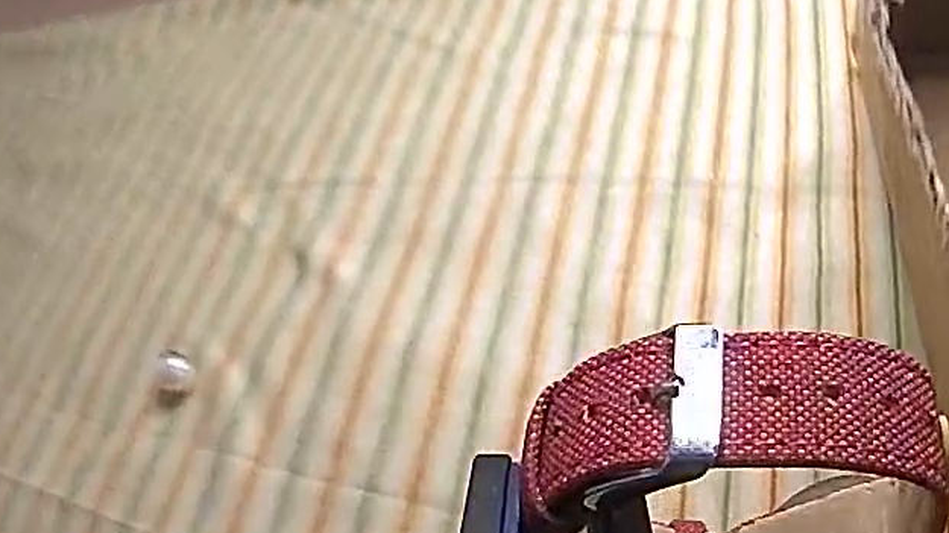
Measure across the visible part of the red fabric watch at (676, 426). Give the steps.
Physical size ~ 4.9 cm
Edges: (524, 447), (935, 393)
Size in pixels = sqrt((935 - 524)**2 + (447 - 393)**2) = 415 px
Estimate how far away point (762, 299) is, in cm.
21.1
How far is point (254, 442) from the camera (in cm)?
20.1
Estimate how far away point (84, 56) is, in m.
0.308
